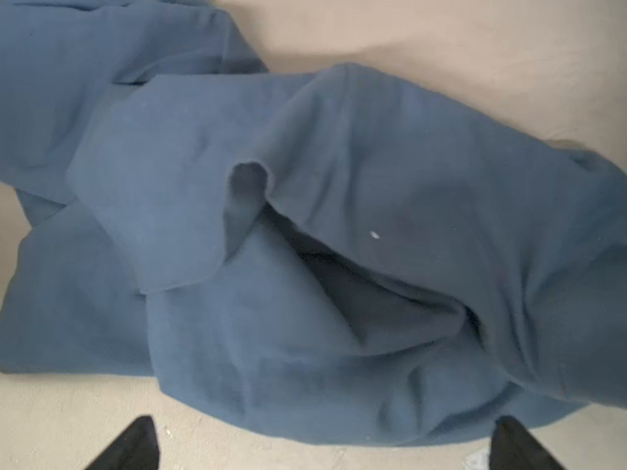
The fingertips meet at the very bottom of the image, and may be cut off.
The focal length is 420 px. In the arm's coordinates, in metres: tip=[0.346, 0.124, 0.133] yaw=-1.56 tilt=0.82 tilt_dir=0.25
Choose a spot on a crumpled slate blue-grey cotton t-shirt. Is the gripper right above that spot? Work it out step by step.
Crumpled slate blue-grey cotton t-shirt: pixel (316, 235)
Where the gripper would land: (365, 417)
Error right in the picture ≈ -0.015 m
Error up in the picture ≈ 0.064 m
Picture right, in the arm's axes = (cos(yaw), sin(yaw)) = (cos(-1.56), sin(-1.56)) = (0.011, -1.000)
Picture up, in the arm's axes = (-sin(yaw), cos(yaw)) = (1.000, 0.011)
Move = error right * picture right + error up * picture up = -0.015 * (0.011, -1.000) + 0.064 * (1.000, 0.011) = (0.064, 0.016) m
Target = tip + move = (0.346, 0.124) + (0.064, 0.016) = (0.410, 0.140) m
Distance to move = sqrt(0.064^2 + 0.016^2) = 0.066 m
Lined up (within 0.02 m)? 0.066 >= 0.02, so no
